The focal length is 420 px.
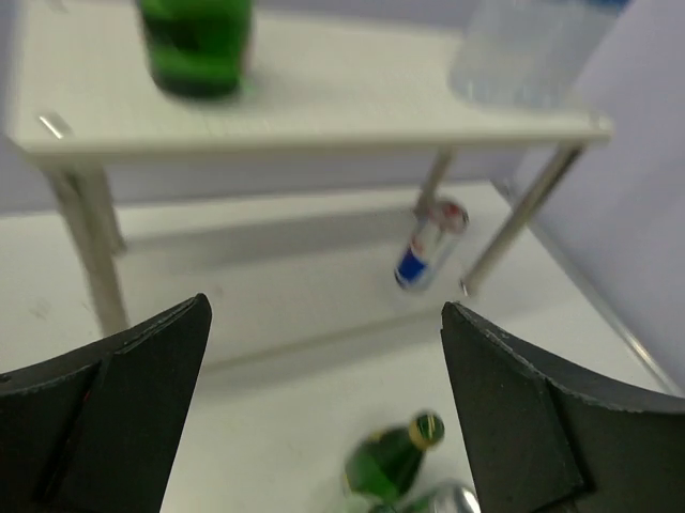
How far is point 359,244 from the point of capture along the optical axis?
0.625m

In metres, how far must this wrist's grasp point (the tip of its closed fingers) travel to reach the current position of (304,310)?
0.382

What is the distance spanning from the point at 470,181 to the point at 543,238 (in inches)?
7.82

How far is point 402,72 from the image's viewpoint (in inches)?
15.05

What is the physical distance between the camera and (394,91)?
35.2 cm

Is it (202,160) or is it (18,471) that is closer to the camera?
(18,471)

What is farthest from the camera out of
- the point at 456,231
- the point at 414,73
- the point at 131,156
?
the point at 456,231

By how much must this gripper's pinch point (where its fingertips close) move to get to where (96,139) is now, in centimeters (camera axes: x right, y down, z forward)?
(-12.8, -8.4, 7.9)

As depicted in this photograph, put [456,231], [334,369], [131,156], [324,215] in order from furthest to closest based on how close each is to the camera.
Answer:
[324,215] → [334,369] → [456,231] → [131,156]

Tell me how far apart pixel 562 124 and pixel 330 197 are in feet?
1.452

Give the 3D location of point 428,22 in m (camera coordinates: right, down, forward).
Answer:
(0.127, -0.343, 0.602)

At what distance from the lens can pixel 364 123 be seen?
1.003 feet

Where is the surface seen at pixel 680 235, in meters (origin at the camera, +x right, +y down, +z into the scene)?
(0.573, -0.040, 0.699)

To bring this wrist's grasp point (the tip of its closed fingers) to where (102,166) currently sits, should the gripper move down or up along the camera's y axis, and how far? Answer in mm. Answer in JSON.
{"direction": "up", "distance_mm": 70}

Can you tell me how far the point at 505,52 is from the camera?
34.2 cm

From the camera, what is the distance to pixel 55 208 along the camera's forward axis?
60.4 centimetres

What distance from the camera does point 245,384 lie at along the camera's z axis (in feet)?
1.687

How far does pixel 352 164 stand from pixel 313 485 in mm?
522

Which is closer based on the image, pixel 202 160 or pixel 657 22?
pixel 202 160

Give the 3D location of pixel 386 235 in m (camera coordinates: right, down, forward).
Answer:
(0.071, -0.036, 0.650)

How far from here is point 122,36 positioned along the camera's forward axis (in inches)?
12.11

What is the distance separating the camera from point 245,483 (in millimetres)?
445

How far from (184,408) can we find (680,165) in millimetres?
851

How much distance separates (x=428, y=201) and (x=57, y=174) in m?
0.542

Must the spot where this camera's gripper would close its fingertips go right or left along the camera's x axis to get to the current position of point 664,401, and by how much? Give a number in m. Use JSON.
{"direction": "right", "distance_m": 0.057}

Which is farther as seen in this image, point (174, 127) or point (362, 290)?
point (362, 290)

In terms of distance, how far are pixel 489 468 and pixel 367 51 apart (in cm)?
38.4
